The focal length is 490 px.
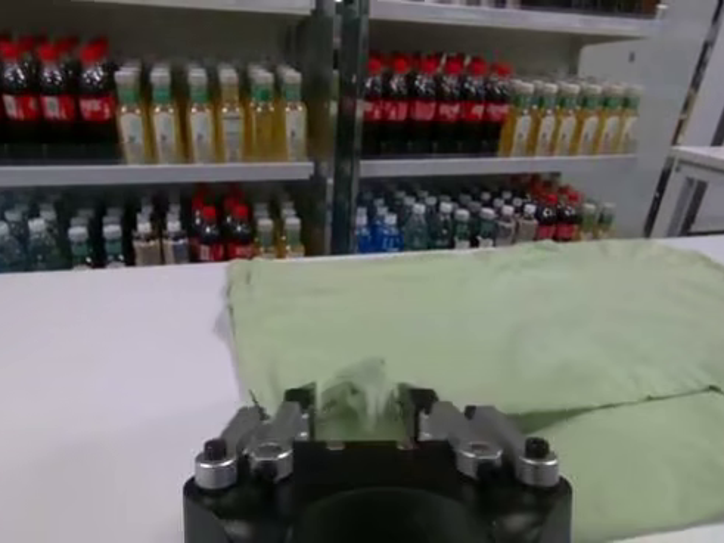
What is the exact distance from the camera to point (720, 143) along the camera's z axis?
92.98 inches

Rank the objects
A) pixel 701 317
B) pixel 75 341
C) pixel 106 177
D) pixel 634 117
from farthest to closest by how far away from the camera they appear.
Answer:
pixel 634 117 → pixel 106 177 → pixel 701 317 → pixel 75 341

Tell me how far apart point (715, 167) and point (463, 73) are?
0.648 meters

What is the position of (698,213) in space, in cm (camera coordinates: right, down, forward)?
(164.2, -28.4, 248.3)

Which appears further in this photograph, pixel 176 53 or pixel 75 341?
pixel 176 53

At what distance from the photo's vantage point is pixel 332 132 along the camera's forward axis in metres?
1.066

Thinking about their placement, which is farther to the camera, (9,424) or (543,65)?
(543,65)

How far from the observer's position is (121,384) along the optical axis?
0.300 meters

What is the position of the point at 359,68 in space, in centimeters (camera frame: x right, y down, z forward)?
(-0.8, -42.7, 103.2)

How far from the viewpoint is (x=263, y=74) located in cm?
108.6

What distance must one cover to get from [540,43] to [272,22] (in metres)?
0.870

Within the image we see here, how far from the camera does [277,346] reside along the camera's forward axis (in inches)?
13.83

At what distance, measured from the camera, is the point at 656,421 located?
1.022 feet

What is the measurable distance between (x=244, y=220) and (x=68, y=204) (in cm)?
46.5

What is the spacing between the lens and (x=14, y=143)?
969mm

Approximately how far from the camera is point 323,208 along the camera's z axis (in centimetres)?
115.6

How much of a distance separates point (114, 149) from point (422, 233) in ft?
2.583

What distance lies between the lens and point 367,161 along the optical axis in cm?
119.3

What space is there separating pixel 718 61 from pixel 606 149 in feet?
4.153

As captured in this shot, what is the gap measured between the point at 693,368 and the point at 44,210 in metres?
1.255

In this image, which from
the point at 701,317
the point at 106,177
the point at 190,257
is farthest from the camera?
the point at 190,257

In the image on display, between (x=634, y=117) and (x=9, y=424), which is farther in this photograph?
(x=634, y=117)

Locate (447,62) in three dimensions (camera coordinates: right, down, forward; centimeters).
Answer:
(21.0, -51.9, 123.5)
